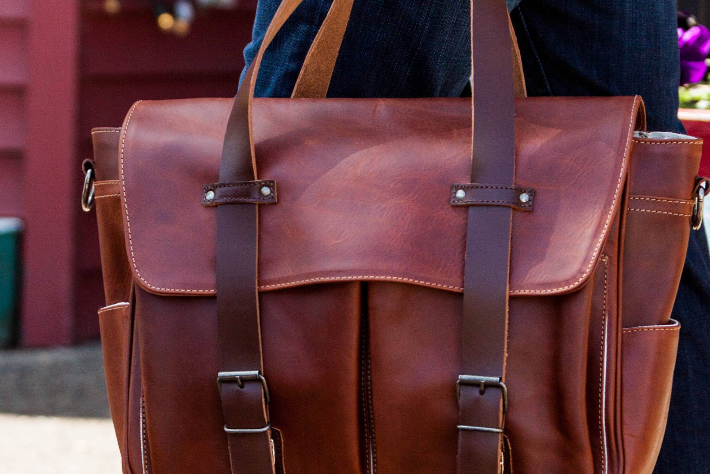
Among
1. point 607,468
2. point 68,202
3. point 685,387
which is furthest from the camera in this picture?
point 68,202

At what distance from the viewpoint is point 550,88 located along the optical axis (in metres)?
3.00

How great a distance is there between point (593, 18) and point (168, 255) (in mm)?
576

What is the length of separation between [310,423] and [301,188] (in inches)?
8.0

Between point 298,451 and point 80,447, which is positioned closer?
point 298,451

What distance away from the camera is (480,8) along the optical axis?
8.42ft

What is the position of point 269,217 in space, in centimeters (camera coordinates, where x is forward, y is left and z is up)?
(256, 7, 2)

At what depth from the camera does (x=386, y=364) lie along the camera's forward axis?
8.15 ft

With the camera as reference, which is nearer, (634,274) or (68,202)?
(634,274)

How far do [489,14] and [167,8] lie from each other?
6.40 meters

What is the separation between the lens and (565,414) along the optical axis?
246 centimetres

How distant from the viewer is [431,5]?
271 cm

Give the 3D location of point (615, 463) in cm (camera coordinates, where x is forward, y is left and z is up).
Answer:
(247, -21, -19)

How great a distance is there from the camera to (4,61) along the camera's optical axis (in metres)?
8.50

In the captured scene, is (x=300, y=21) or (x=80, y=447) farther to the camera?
(x=80, y=447)

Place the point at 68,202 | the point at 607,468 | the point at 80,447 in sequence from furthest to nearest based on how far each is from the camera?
the point at 68,202 → the point at 80,447 → the point at 607,468

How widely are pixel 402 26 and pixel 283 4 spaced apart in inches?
6.7

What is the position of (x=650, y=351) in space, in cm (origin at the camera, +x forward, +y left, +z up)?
(254, -25, -10)

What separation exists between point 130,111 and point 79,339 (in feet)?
19.7

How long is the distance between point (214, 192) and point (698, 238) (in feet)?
2.12

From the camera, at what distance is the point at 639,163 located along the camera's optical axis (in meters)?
2.56

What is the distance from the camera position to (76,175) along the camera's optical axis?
853 centimetres

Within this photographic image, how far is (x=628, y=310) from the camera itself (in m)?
2.56
